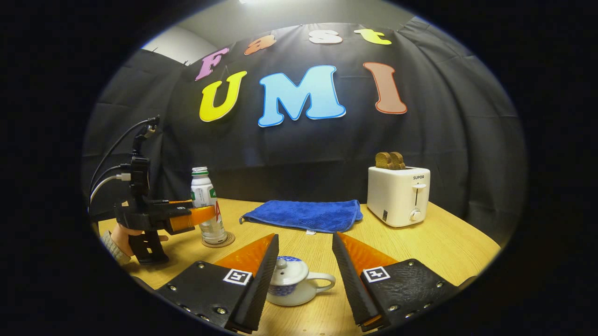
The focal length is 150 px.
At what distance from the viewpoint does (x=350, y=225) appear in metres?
0.34

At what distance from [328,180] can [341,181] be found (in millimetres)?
54

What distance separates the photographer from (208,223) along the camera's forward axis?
0.26 m

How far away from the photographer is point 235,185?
672 millimetres

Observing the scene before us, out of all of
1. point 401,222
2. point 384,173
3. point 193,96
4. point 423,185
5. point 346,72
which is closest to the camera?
point 423,185

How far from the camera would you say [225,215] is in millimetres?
489

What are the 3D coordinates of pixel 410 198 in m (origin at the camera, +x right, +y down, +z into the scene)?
(0.260, 0.070, 0.271)

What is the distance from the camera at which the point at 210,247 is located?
0.859 ft

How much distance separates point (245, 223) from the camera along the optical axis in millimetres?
426

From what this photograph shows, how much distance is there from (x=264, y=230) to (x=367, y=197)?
1.344 ft

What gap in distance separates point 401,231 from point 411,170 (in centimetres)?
17.6

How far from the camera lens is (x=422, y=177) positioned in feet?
0.86

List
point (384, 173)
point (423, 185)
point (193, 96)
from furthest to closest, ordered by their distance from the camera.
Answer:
1. point (193, 96)
2. point (384, 173)
3. point (423, 185)

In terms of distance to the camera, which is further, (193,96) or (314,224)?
(193,96)

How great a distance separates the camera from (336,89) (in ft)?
1.70

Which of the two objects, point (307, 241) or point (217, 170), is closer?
point (307, 241)

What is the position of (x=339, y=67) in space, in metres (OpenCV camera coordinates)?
(0.184, -0.547, 0.501)

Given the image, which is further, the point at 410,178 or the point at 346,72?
the point at 346,72

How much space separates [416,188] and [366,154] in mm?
292

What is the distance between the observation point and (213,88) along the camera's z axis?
2.073ft

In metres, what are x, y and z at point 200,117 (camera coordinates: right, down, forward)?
(-0.579, -0.360, 0.666)

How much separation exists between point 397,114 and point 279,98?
1.694ft

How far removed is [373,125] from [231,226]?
65.4cm
